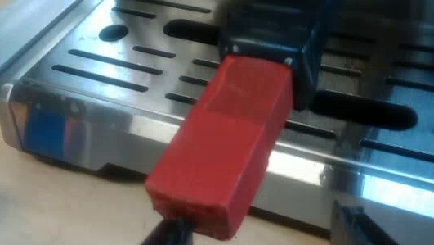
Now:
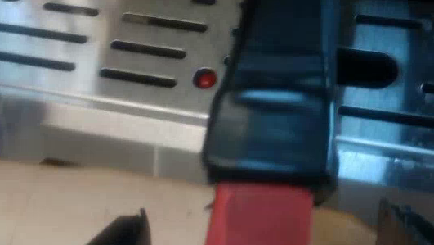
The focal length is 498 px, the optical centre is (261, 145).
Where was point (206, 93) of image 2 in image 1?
hidden
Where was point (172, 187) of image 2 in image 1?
hidden
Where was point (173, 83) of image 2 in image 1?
hidden
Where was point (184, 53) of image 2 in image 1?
hidden
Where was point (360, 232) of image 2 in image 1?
out of view
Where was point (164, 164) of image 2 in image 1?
hidden
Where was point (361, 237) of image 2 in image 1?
out of view
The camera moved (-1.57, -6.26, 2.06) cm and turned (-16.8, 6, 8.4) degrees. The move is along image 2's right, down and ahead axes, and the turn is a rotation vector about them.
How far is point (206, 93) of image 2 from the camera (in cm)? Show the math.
Match in image 1: hidden, so can't triangulate
Estimated depth ≈ 22.9 cm
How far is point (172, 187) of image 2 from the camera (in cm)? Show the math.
Match in image 1: hidden, so can't triangulate
Estimated depth ≈ 26.7 cm
